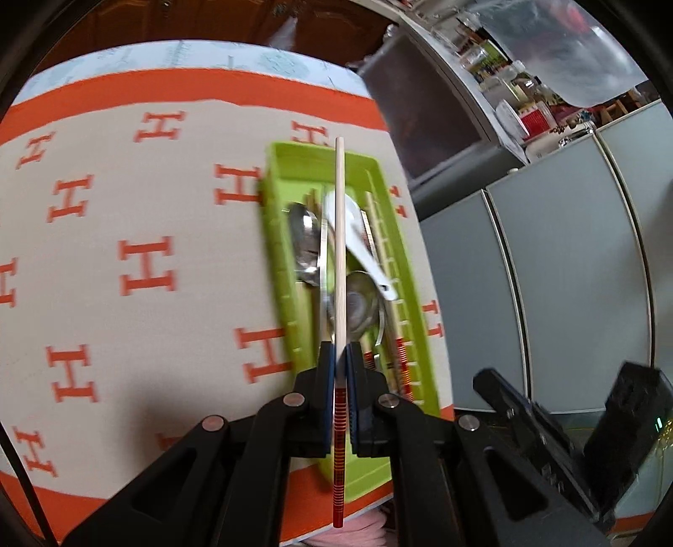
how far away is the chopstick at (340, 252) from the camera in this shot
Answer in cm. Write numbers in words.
fourteen centimetres
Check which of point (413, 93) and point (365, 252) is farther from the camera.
point (413, 93)
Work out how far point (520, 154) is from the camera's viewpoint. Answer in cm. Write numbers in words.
forty-eight centimetres
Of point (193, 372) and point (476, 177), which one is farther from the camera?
point (476, 177)
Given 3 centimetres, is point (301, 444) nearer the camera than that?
no
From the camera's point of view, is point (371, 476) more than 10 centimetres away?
yes
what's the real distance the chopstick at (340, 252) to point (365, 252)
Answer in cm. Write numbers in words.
eleven centimetres
